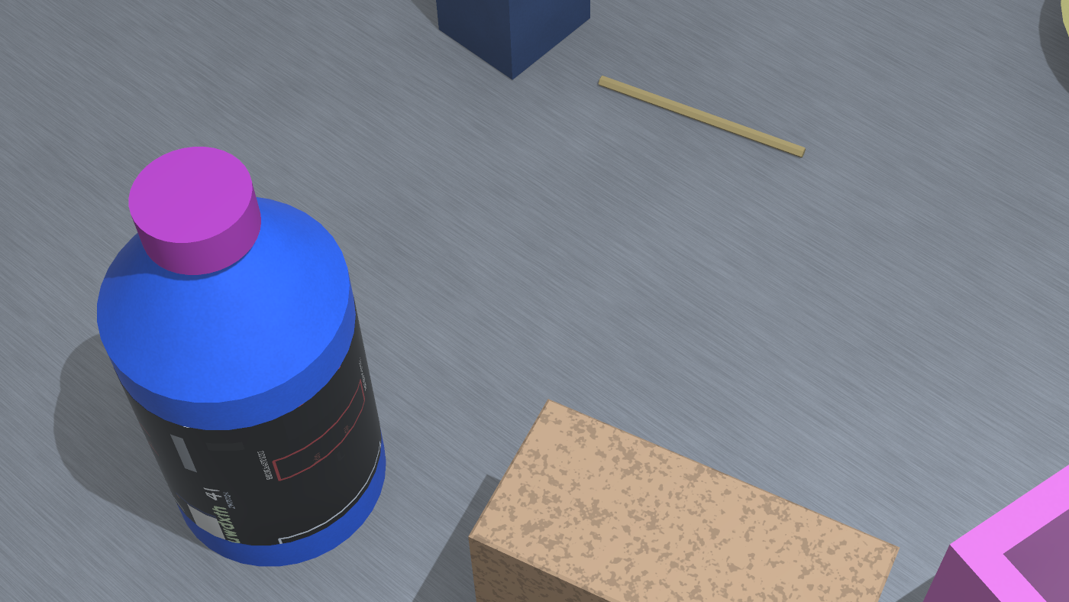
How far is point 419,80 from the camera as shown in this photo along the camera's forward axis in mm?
580

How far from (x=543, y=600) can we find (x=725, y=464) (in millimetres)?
104

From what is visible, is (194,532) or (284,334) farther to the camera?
(194,532)

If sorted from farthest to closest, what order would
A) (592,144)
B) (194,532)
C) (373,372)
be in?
(592,144) → (373,372) → (194,532)

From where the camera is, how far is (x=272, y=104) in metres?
0.57

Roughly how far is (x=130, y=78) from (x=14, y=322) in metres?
0.12

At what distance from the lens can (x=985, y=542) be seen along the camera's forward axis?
0.28m

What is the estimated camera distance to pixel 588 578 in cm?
38.4

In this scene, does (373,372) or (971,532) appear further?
(373,372)

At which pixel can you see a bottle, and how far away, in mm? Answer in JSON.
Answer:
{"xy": [243, 362], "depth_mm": 384}

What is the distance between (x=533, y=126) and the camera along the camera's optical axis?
56.6 centimetres

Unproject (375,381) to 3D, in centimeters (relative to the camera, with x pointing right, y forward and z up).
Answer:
(-5.3, 50.4, -2.7)

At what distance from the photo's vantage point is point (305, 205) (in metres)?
0.55

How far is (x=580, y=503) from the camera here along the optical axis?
0.40 metres

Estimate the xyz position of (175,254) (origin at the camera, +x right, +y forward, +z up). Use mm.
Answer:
(-86, 366, 11)

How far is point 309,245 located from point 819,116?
0.788 feet

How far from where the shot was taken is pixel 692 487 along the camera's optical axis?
39.8cm

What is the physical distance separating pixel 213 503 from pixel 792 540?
16.4 cm
